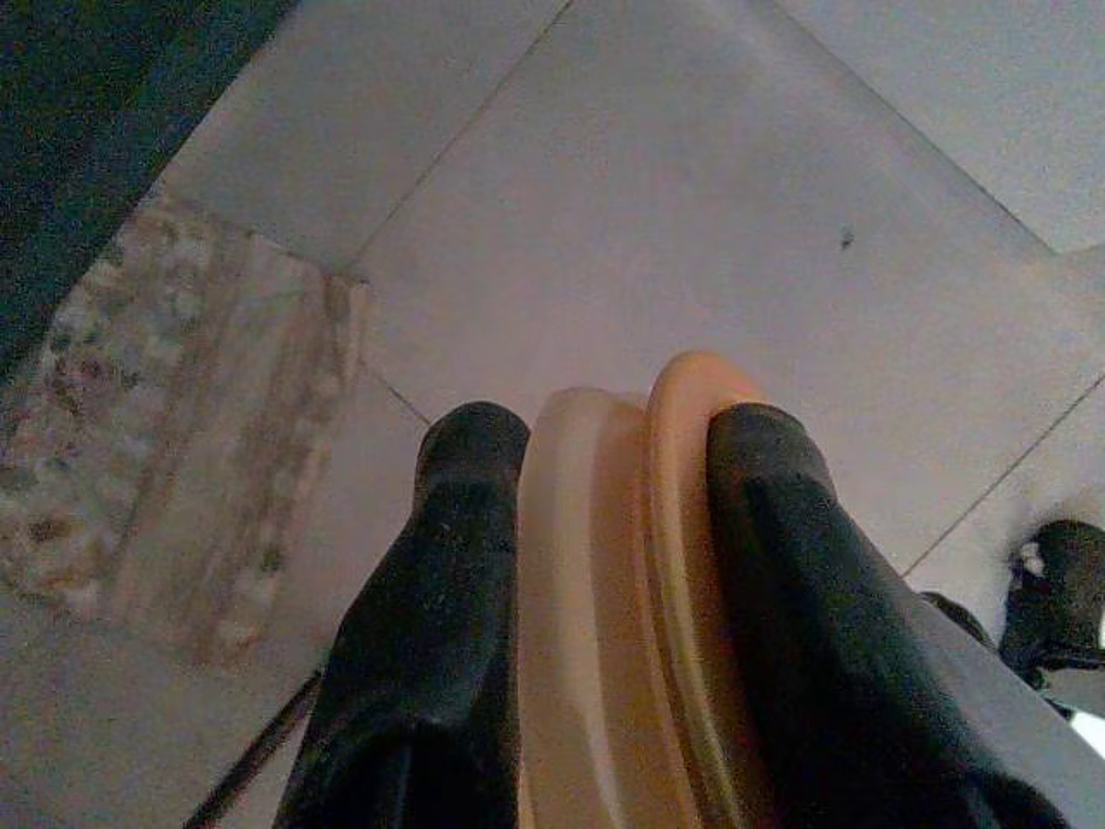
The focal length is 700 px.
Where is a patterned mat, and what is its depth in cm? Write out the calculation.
Location: (156, 432)
Edges: (94, 617), (237, 228)
Apparent span = √((237 − 94)² + (617 − 228)²) = 414 px
True span ≈ 38.6 cm
Depth = focal length × true span ÷ apparent span = 700 × 38.6 ÷ 414 = 65.3 cm
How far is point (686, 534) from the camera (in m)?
0.08
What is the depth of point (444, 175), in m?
0.63
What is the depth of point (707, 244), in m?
0.62
